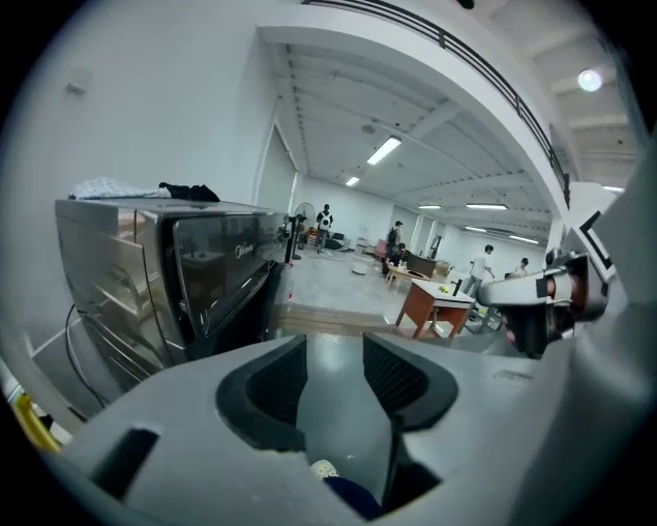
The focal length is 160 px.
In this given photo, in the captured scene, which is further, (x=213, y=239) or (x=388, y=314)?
(x=388, y=314)

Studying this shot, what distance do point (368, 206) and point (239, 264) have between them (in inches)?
238.59

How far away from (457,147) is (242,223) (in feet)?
10.676

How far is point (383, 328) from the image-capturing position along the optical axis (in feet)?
5.137

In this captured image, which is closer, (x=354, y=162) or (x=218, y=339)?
(x=218, y=339)

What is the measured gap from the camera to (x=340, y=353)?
3.383 feet

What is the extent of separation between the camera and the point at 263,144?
1.672 metres

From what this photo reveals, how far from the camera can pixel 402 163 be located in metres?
3.060

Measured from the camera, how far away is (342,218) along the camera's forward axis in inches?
228.69

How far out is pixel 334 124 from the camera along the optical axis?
2.311 m

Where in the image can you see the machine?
(152, 276)

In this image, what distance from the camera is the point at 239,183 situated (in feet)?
4.741

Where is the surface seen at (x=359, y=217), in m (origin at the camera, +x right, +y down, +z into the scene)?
(1.180, -1.721, 5.746)

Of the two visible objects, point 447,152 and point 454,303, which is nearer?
point 454,303

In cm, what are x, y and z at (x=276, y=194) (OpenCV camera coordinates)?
(-125.8, -166.5, 350.2)

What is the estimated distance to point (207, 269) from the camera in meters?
0.134

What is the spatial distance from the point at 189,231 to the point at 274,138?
3.233m

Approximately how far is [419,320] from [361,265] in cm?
264.8
